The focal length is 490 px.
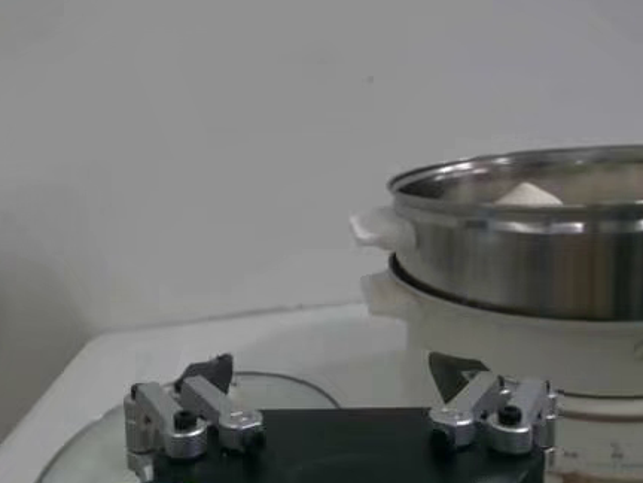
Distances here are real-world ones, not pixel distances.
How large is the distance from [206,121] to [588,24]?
0.55m

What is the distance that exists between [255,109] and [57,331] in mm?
447

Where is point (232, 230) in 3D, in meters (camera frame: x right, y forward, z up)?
(-0.130, 0.715, 0.016)

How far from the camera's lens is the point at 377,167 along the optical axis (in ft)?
2.34

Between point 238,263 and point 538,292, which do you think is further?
point 238,263

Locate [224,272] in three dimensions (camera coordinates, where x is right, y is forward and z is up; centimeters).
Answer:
(-14.7, 73.0, -4.6)

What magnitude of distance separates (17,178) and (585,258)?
693 millimetres

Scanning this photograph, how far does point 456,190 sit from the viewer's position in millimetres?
514

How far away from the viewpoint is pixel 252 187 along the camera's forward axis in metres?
0.70

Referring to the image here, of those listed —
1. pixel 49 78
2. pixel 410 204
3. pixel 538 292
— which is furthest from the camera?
pixel 49 78

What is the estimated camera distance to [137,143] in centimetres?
67.0

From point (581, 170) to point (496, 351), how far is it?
0.927ft

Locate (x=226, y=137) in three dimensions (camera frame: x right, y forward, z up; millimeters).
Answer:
(-132, 681, 143)

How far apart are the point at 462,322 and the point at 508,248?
0.07 metres

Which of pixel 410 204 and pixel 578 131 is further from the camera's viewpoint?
pixel 578 131

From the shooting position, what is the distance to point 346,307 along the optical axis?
0.74 meters

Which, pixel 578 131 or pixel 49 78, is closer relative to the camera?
pixel 49 78

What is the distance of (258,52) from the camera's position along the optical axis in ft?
2.16

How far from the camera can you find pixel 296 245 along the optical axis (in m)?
0.73

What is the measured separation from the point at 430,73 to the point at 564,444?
51.6cm

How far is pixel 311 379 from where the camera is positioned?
21.74 inches

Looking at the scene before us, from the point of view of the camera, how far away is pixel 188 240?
28.01 inches

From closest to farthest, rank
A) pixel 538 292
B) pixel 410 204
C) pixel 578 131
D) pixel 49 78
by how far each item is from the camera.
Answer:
1. pixel 538 292
2. pixel 410 204
3. pixel 49 78
4. pixel 578 131
